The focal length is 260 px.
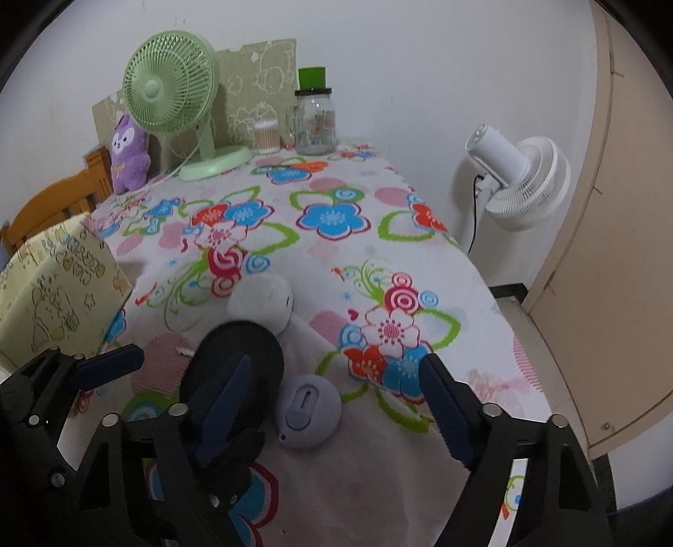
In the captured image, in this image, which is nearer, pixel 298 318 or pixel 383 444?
pixel 383 444

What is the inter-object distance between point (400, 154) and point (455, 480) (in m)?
0.698

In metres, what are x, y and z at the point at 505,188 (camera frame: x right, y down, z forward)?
(0.426, -0.247, 0.505)

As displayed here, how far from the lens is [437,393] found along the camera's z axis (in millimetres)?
87

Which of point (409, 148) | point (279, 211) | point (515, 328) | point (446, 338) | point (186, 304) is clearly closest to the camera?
point (446, 338)

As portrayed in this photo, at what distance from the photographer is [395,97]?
50.0 centimetres

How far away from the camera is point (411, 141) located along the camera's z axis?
585 mm

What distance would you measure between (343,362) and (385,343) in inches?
1.23

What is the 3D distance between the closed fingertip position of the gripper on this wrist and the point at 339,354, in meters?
0.034

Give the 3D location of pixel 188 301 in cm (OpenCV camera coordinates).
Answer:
(-12.6, 1.1, 19.9)

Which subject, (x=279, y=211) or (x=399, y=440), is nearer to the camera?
(x=399, y=440)

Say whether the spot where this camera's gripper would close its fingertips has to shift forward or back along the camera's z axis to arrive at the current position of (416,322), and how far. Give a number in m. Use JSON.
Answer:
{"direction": "forward", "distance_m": 0.049}

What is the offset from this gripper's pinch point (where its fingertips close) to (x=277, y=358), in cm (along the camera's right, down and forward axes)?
(-3.2, 0.1, 0.5)

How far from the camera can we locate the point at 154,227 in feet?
0.979

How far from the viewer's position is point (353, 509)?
0.309ft

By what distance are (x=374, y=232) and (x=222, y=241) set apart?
0.161m

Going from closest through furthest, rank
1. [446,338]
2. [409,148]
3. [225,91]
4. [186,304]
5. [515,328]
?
[446,338], [186,304], [225,91], [409,148], [515,328]

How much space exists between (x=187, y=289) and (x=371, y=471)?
204 mm

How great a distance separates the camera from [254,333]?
0.140 metres

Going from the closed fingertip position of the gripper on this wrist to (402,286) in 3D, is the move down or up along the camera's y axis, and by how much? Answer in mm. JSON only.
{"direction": "up", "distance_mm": 38}

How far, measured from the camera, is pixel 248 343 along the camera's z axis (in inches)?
5.36

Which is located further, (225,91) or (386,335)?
(225,91)

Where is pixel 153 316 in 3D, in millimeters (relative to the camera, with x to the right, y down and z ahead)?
(-158, 25, 186)

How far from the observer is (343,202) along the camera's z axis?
0.310 metres

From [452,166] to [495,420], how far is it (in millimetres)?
759

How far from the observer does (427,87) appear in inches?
18.72

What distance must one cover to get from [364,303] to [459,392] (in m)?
0.120
